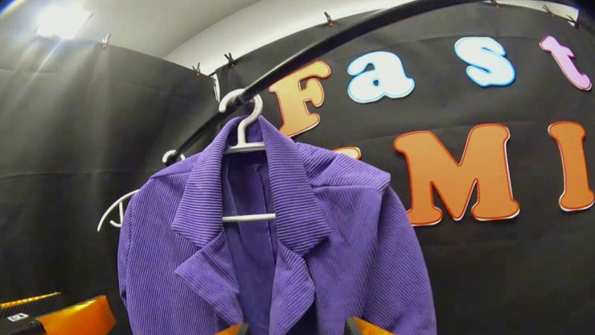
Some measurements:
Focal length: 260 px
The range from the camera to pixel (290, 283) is 26.6 cm.
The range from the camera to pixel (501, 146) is 63.8 cm.
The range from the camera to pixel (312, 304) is 26.8 cm.
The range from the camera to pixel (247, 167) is 36.0 cm.
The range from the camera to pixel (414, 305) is 26.4 cm.
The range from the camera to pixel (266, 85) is 32.6 cm.
